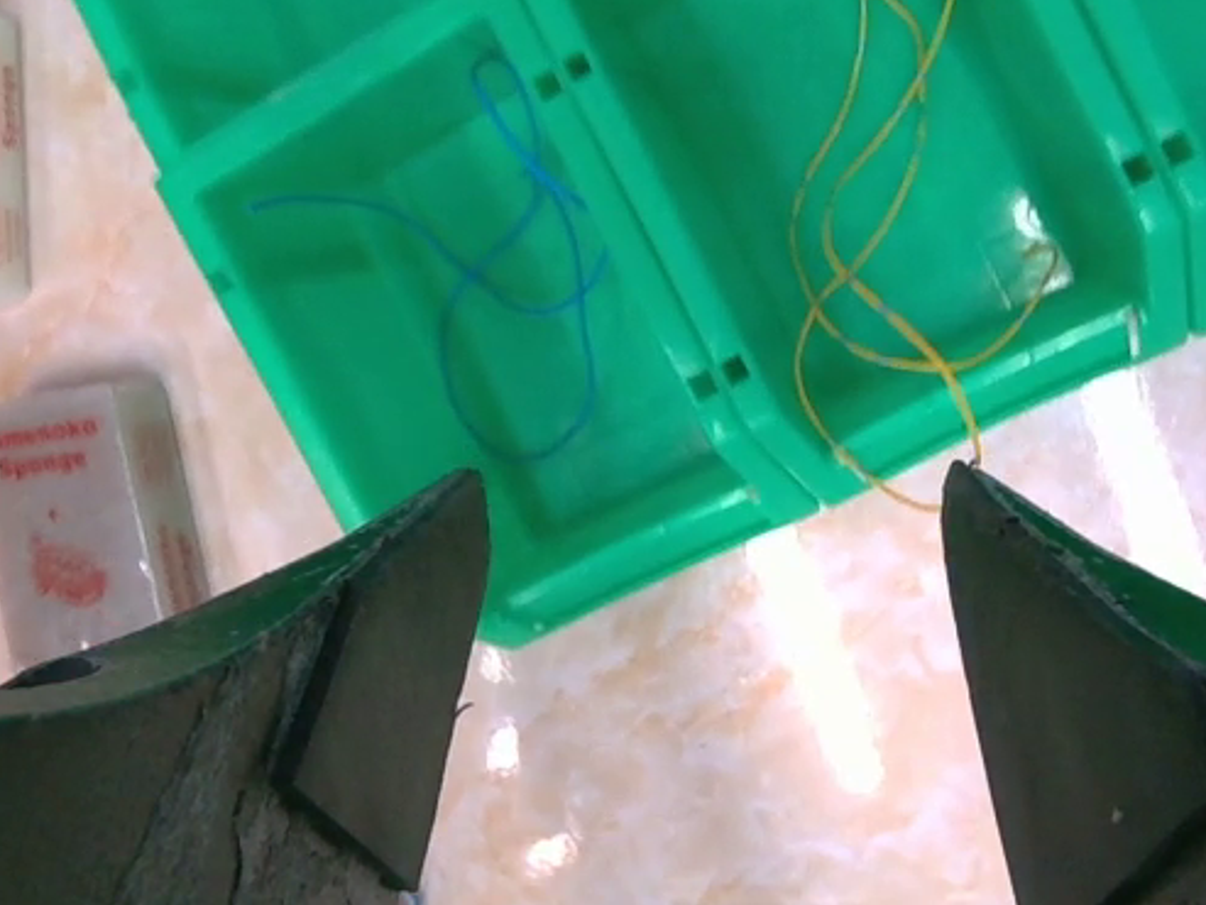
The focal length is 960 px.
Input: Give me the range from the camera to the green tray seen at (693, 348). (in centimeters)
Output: 25.5
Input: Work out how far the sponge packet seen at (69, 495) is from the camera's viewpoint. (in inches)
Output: 14.0
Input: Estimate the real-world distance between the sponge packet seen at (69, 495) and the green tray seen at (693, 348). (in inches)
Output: 10.4
